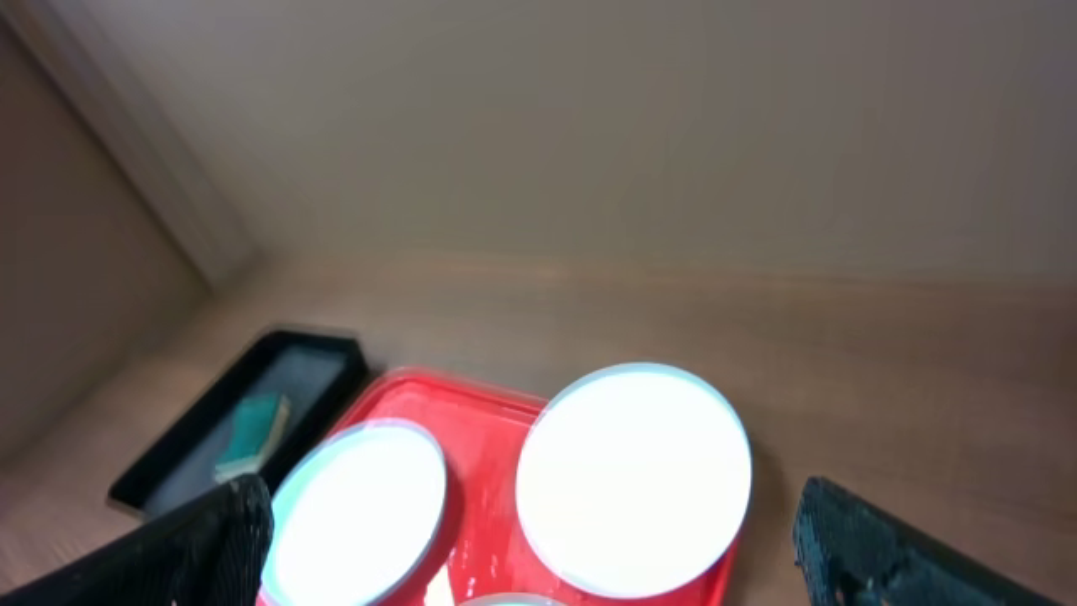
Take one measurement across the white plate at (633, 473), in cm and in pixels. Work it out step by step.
Actual span ≈ 17.9 cm
Edge pixels: (517, 481), (749, 481)
Span in the image = 749 - 517 = 232 px
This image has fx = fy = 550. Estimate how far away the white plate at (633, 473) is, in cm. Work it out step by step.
Distance from the camera = focal length * actual span / span in the image = 550 * 17.9 / 232 = 42.4 cm
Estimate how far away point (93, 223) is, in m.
0.826
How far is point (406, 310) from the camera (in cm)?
73.6
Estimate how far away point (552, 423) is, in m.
0.481
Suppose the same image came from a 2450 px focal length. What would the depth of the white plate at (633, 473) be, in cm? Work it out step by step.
Distance from the camera = focal length * actual span / span in the image = 2450 * 17.9 / 232 = 189.0 cm
